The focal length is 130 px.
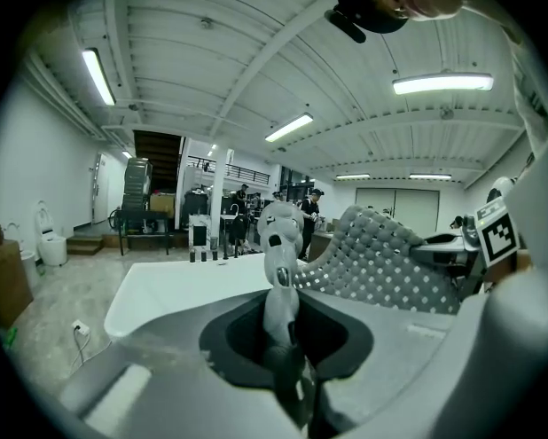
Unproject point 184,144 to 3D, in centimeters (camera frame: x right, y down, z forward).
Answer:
(-224.2, -188.7, 276.2)

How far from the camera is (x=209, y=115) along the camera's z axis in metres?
1.905

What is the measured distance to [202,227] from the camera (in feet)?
7.734

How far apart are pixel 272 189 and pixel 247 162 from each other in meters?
1.228

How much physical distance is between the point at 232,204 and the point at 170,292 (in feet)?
9.603

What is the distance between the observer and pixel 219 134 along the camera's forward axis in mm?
2626

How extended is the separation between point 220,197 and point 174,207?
1090mm

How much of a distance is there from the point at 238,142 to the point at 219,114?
3.309 ft

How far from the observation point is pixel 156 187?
2899 millimetres

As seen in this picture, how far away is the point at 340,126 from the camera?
5.808 ft

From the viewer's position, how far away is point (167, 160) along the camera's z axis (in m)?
2.810

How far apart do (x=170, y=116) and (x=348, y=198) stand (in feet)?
16.261

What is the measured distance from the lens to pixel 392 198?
323.2 centimetres

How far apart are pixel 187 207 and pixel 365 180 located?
4.948m

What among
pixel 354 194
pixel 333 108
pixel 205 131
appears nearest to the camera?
pixel 333 108

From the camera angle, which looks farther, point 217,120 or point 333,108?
point 217,120

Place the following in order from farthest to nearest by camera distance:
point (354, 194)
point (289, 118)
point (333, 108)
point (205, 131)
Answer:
point (354, 194)
point (205, 131)
point (289, 118)
point (333, 108)

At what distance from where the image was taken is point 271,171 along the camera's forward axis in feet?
14.576

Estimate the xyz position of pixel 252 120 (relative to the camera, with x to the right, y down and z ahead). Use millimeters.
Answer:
(-402, -1794, 2085)

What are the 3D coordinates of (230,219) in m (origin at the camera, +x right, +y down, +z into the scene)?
(-0.938, 0.000, 2.852)

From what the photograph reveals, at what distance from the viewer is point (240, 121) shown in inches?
84.87

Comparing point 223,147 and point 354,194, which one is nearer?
point 223,147

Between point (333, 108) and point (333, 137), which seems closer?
point (333, 108)
